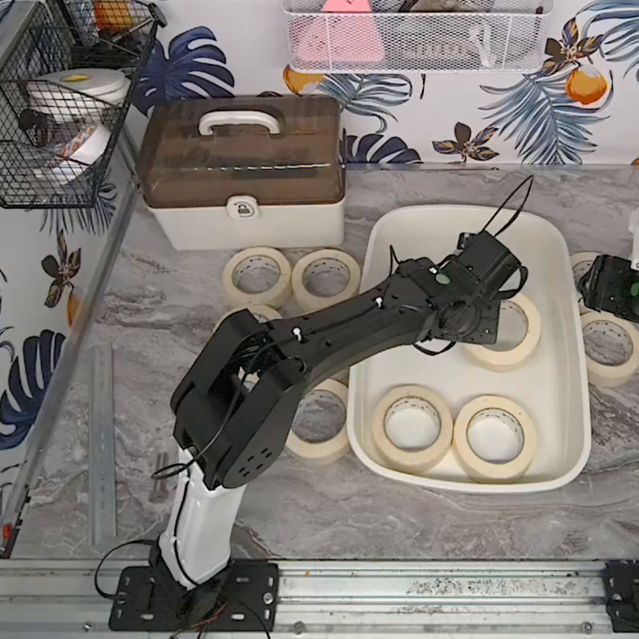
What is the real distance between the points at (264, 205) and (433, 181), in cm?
36.2
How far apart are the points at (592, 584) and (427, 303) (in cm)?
45.6
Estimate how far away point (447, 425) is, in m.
0.863
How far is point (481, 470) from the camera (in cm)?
83.3
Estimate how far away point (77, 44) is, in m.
0.995
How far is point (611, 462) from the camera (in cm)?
87.3
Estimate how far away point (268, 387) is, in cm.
48.7
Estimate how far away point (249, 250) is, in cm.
106.2
